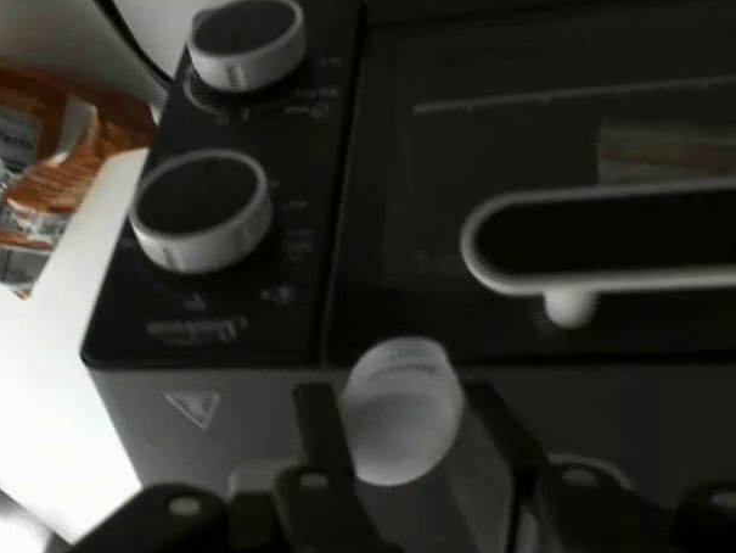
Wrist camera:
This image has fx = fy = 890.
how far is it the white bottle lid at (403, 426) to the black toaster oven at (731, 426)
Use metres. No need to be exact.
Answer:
0.12m
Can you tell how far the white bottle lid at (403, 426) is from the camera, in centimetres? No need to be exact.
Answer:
16cm
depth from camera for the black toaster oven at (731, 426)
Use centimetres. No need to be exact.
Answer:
24cm
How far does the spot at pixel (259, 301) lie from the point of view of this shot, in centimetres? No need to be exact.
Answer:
25cm
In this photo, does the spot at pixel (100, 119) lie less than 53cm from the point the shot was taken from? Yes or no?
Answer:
yes
